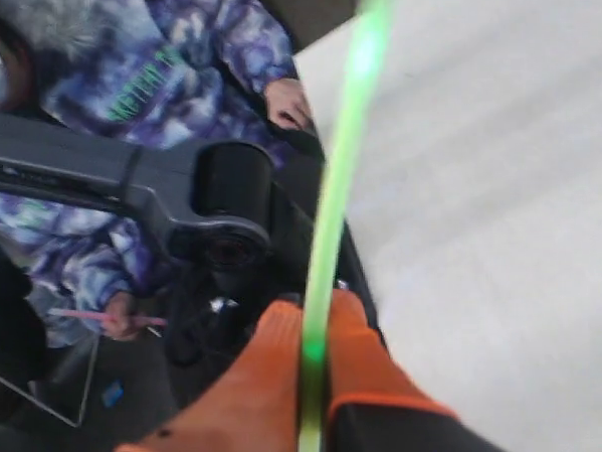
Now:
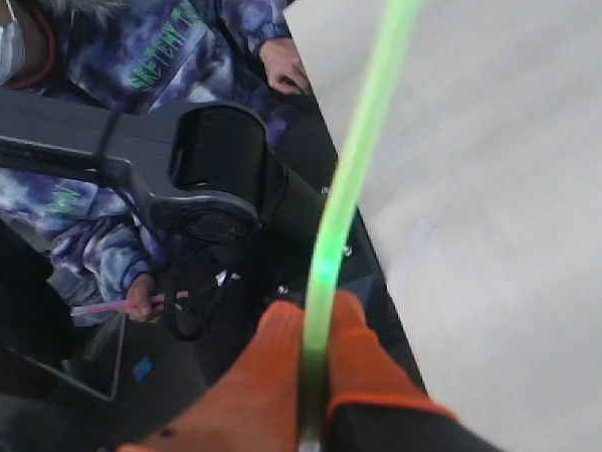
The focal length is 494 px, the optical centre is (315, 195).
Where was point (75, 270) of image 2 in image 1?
[53, 288]
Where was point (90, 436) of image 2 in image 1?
out of view
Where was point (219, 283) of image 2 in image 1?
[215, 309]
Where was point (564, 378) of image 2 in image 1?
[543, 413]
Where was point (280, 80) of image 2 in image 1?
[280, 116]
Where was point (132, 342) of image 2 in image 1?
[103, 367]
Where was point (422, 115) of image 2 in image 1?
[418, 161]
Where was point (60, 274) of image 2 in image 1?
[38, 292]
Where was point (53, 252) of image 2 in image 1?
[32, 269]
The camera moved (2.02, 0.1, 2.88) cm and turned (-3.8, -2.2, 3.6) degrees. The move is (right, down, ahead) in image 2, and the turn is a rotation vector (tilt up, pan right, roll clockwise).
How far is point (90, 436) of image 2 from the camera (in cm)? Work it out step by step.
Match in image 1: out of view, so can't triangulate
Depth by eye ≈ 194.9 cm
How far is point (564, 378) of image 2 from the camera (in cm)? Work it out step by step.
Match in image 1: (543, 413)
Lens distortion: small
Without the rotation = (543, 413) rotated by (3.8, 2.2, -3.6) degrees = (572, 364)
Shift in y = 364 − 378 = -14 px
Pixels from centre = 364 − 195 = 169 px
Depth = (focal length × move down − pixels from centre × move ahead) / shift = (494 × 0.1 − 169 × 2.88) / (-14) = (49.4 − 486.72) / (-14) = -437.32 / (-14) = 31.2 cm
